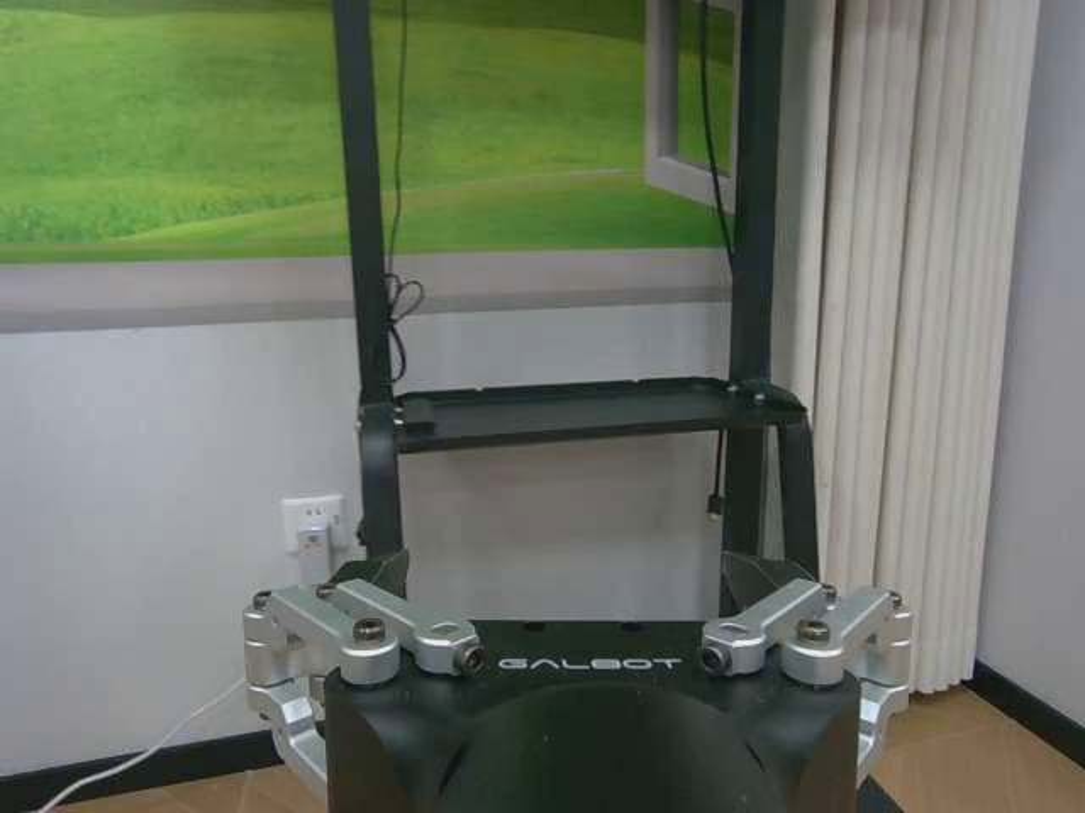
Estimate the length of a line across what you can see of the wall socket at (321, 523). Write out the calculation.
True size: about 8.6 cm
Edges: (284, 527), (345, 522)
Size in pixels = sqrt((345 - 284)^2 + (527 - 522)^2) = 61 px
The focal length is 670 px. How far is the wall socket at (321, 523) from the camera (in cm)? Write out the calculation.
Depth = focal length * true size / size in pixels = 670 * 8.6 / 61 = 94.5 cm
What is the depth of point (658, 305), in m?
1.043
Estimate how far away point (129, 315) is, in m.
0.866
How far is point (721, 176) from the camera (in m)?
1.001
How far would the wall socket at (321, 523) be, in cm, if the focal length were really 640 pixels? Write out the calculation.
Depth = focal length * true size / size in pixels = 640 * 8.6 / 61 = 90.2 cm
